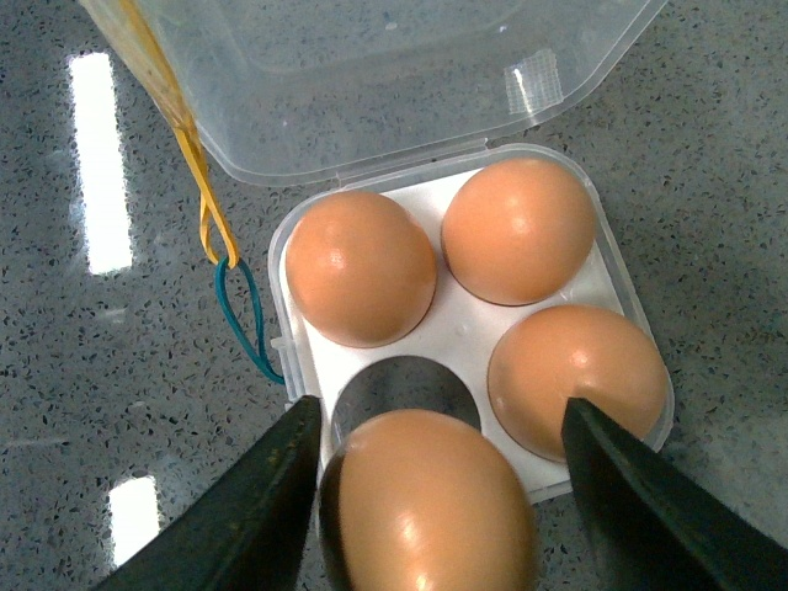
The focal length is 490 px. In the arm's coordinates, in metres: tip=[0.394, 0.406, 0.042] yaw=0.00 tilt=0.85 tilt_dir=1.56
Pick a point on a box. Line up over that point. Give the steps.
Box: at (462, 330)
Going straight down, the gripper lands at: (433, 411)
Offset right in the picture ≈ 0.012 m
Offset up in the picture ≈ 0.027 m
Picture right, in the arm's axes = (cos(yaw), sin(yaw)) = (cos(0.00), sin(0.00)) = (1.000, 0.000)
Picture up, in the arm's axes = (-sin(yaw), cos(yaw)) = (0.000, 1.000)
Move = offset right × picture right + offset up × picture up = 0.012 × (1.000, 0.000) + 0.027 × (0.000, 1.000) = (0.012, 0.027) m
Target = tip + move = (0.394, 0.406) + (0.012, 0.027) = (0.406, 0.433) m
Length of the move = √(0.012² + 0.027²) = 0.030 m
Already lined up (within 0.02 m)? 0.030 ≥ 0.02, so no
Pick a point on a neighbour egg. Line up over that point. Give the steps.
Neighbour egg: at (578, 381)
Going straight down, the gripper lands at: (433, 411)
Offset right in the picture ≈ 0.035 m
Offset up in the picture ≈ 0.009 m
Picture right, in the arm's axes = (cos(yaw), sin(yaw)) = (cos(0.00), sin(0.00)) = (1.000, 0.000)
Picture up, in the arm's axes = (-sin(yaw), cos(yaw)) = (0.000, 1.000)
Move = offset right × picture right + offset up × picture up = 0.035 × (1.000, 0.000) + 0.009 × (0.000, 1.000) = (0.035, 0.009) m
Target = tip + move = (0.394, 0.406) + (0.035, 0.009) = (0.429, 0.415) m
Length of the move = √(0.035² + 0.009²) = 0.036 m
Already lined up (within 0.02 m)? 0.036 ≥ 0.02, so no
